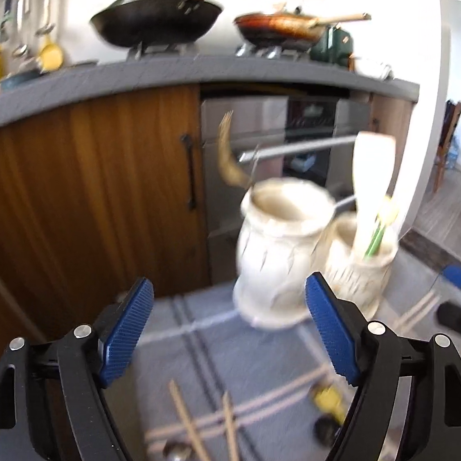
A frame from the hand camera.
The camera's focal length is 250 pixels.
How far should the jaws open to grab the white pot at 288,214? Measure in cm. Spell it out.
=> seven centimetres
How far off is the white pot at 288,214 from whoever took this picture? Measure in cm. Spell it out.
=> twenty-five centimetres
